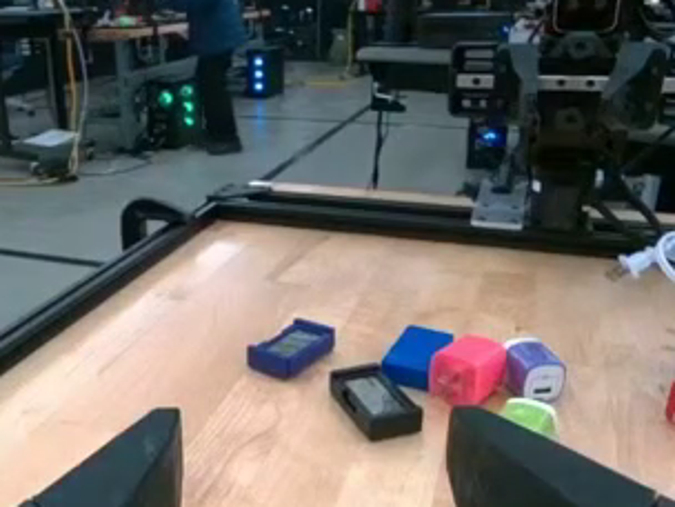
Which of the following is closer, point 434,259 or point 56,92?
point 434,259

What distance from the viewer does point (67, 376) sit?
0.478 metres

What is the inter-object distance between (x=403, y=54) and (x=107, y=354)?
876 mm

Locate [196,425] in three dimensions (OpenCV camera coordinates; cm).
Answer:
(-8.7, 10.6, 43.0)

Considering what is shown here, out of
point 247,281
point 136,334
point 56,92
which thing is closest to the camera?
point 136,334

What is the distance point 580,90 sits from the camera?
0.556 metres

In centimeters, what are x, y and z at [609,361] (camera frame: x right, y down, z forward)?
(18.9, 7.7, 52.9)

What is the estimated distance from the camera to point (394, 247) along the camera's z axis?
74.7 cm

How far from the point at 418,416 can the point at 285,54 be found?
5.568 meters

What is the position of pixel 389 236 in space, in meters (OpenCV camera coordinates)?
(0.052, -0.016, 0.778)

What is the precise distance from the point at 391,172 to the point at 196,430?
3.642 m

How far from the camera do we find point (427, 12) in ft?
4.033

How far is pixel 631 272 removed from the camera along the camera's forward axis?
64.2 centimetres

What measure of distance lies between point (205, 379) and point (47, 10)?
4.207 m

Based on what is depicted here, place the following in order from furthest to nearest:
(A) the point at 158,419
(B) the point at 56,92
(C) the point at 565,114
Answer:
(B) the point at 56,92
(C) the point at 565,114
(A) the point at 158,419

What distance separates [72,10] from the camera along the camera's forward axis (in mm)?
4117

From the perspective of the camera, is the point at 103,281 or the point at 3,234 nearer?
the point at 103,281

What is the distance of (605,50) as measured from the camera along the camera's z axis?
557mm

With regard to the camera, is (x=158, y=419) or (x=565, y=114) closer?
(x=158, y=419)

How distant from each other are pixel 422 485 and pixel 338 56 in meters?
5.671

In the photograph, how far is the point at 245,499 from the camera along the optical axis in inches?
14.55

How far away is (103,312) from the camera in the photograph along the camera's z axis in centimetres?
57.9

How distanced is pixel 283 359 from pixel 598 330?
25.2 centimetres
